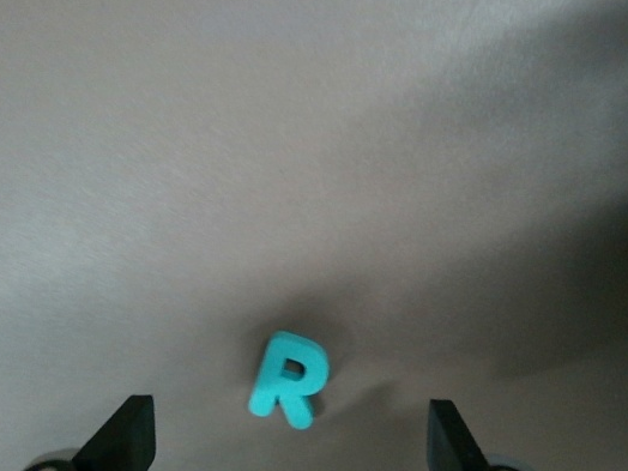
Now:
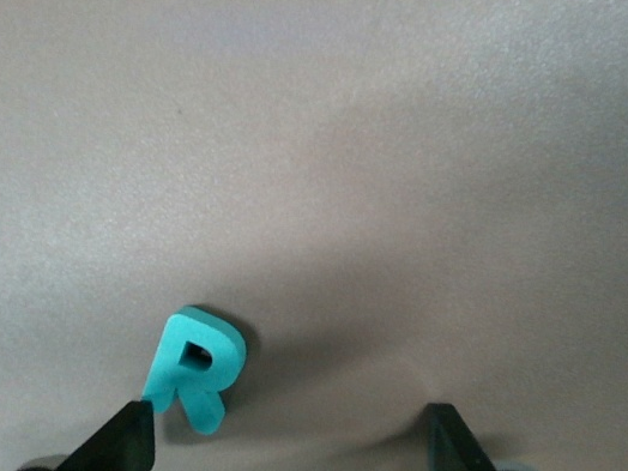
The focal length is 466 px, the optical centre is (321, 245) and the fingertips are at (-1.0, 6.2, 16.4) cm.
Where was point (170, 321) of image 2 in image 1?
[272, 343]
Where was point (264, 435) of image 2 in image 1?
[344, 425]
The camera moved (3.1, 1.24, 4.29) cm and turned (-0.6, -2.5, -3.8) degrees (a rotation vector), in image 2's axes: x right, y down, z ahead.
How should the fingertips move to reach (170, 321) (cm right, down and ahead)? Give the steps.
Match in image 1: (272, 343)
Lens distortion: small
Corrected for the turn = (272, 343) rotated by (0.6, 2.5, 3.8) degrees = (286, 335)
Disparity in x = 286 - 170 = 116 px
Pixels from centre = 286 - 321 = -35 px
Depth = (focal length × move right - pixels from centre × move ahead) / disparity = (466 × 3.1 - (-35) × 4.29) / 116 = (1444.6 - (-150.15)) / 116 = 1594.75 / 116 = 13.7 cm
Right of the camera = (x - centre x) × depth / focal length = (170 - 321) × 13.7 / 466 = -4.4 cm
Down from the camera = (y - centre y) × depth / focal length = (321 - 245) × 13.7 / 466 = 2.2 cm
From the fingertips = (right, down, depth) - fingertips = (-4.4, 2.2, 13.7) - (-1.0, 6.2, 16.4) = (-3.4, -4.0, -2.7) cm
Between the fingers? no
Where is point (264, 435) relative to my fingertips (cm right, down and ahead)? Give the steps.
Match in image 1: (344, 425)
Lens distortion: small
Corrected for the turn = (344, 425) rotated by (0.6, 2.5, 3.8) degrees = (352, 422)
Disparity in x = 352 - 264 = 88 px
Pixels from centre = 352 - 321 = 31 px
Depth = (focal length × move right - pixels from centre × move ahead) / disparity = (466 × 3.1 - 31 × 4.29) / 88 = (1444.6 - 132.99) / 88 = 1311.61 / 88 = 14.9 cm
Right of the camera = (x - centre x) × depth / focal length = (264 - 321) × 14.9 / 466 = -1.8 cm
Down from the camera = (y - centre y) × depth / focal length = (435 - 245) × 14.9 / 466 = 6.1 cm
From the fingertips = (right, down, depth) - fingertips = (-1.8, 6.1, 14.9) - (-1.0, 6.2, 16.4) = (-0.8, -0.1, -1.5) cm
Between the fingers? yes
